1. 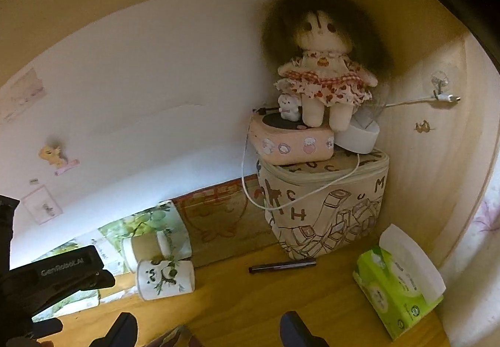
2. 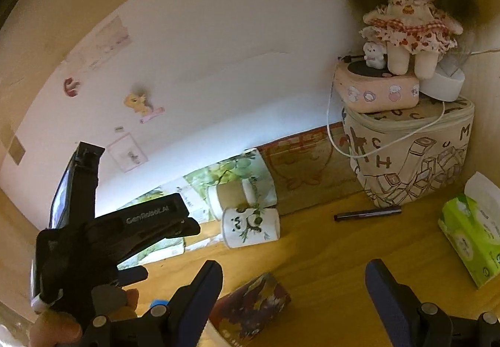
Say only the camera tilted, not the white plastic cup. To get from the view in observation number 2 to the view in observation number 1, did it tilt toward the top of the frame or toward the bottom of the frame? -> toward the top of the frame
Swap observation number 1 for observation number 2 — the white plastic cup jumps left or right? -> right
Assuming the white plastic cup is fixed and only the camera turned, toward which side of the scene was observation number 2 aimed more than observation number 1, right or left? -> left
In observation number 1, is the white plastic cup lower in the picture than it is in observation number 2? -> yes
